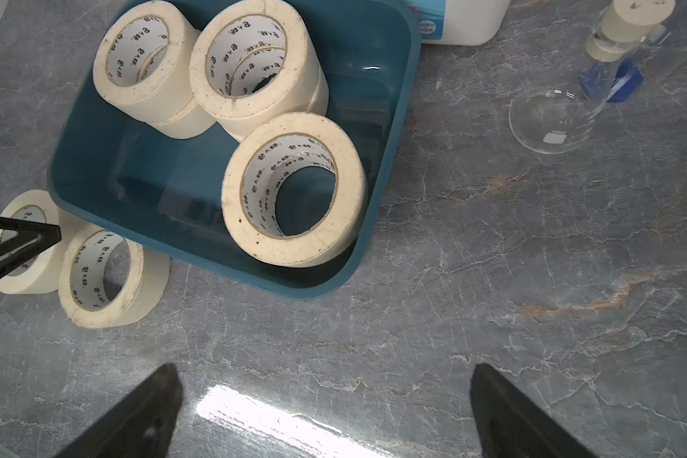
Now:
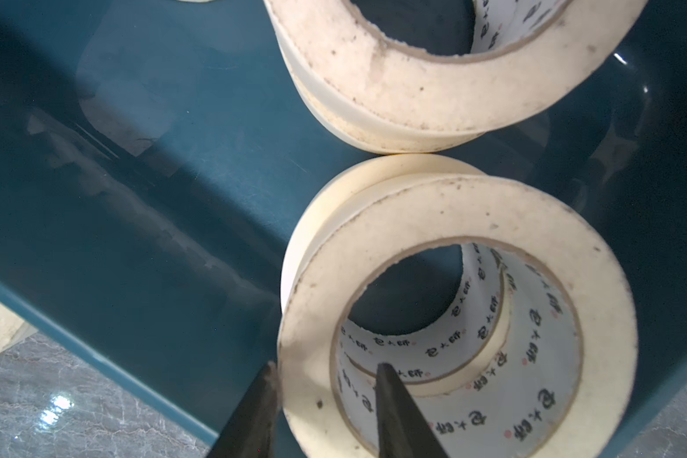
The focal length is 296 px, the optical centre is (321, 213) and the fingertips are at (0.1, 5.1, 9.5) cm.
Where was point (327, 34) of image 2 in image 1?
[218, 104]
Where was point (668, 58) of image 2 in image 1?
[390, 57]
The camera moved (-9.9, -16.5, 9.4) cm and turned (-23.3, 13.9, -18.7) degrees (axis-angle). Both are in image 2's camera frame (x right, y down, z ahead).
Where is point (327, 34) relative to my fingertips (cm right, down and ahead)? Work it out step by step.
In image 1: (218, 104)
Lens distortion: small, but non-square pixels can throw off triangulation
Depth by eye ≈ 8.3 cm
Right of the camera ≈ 0.2 cm
Down from the camera ≈ -4.7 cm
Offset = (right, down, depth) - fingertips = (0.2, -4.7, 8.3) - (0.1, 5.1, 9.5) = (0.1, -9.8, -1.2) cm
Would closing now pinch that exact spot? no
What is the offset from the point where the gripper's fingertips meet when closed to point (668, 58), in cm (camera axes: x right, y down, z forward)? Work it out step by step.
In image 1: (390, 57)
Lens distortion: small
Without the rotation = (390, 57) rotated by (23.3, -13.9, 18.7) degrees = (411, -99)
Shift in x = 411 - 668 = -257 px
Pixels from centre = 411 - 321 = 90 px
Depth = (focal length * move right - pixels from centre * move ahead) / shift = (296 * (-9.9) - 90 * 9.4) / (-257) = (-2930.4 - 846) / (-257) = -3776.4 / (-257) = 14.7 cm
Right of the camera ≈ 17.3 cm
Down from the camera ≈ -7.2 cm
Offset = (right, down, depth) - fingertips = (17.3, -7.2, 14.7) - (0.1, 5.1, 9.5) = (17.2, -12.3, 5.2) cm
Would closing now pinch that exact spot? no
